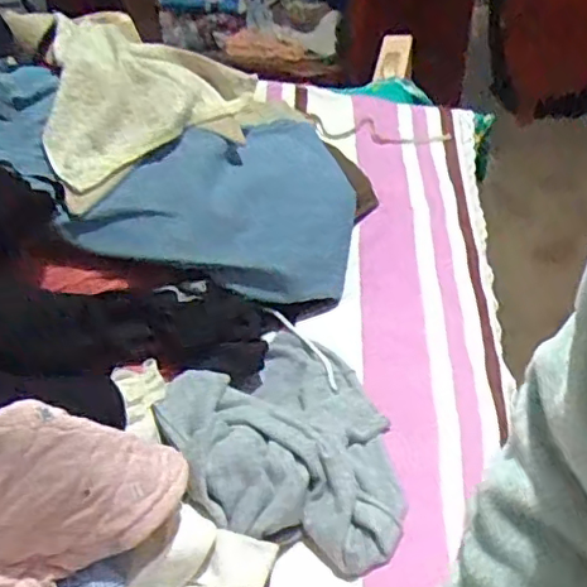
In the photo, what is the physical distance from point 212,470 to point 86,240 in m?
0.29

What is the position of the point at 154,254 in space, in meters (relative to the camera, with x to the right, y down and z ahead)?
(-0.152, -0.043, 0.825)

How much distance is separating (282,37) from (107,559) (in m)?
2.15

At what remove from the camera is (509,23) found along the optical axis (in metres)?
2.57

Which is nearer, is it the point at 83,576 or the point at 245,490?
the point at 83,576

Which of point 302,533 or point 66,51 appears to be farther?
point 66,51

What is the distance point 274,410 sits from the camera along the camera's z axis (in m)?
0.79

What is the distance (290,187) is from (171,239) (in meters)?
0.24

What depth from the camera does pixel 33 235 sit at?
2.483 feet

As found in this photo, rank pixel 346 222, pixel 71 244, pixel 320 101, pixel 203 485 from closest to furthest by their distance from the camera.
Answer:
pixel 203 485 < pixel 71 244 < pixel 346 222 < pixel 320 101

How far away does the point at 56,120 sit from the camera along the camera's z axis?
81.4 centimetres

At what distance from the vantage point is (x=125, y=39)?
0.91 meters

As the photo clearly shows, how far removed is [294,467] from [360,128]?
0.72m

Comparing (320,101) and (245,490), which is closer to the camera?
(245,490)

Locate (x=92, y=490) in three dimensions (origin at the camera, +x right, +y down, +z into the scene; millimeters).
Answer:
(-150, 147, 558)

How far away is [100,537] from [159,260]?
0.34 metres

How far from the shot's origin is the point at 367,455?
0.76 metres

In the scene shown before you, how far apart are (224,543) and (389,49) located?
4.093 feet

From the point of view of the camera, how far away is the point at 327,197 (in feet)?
3.42

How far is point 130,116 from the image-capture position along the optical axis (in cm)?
84.4

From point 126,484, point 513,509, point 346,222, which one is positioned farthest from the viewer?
point 346,222

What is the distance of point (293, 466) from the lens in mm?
703

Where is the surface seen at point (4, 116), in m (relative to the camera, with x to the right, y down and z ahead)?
(-0.308, -0.188, 0.810)
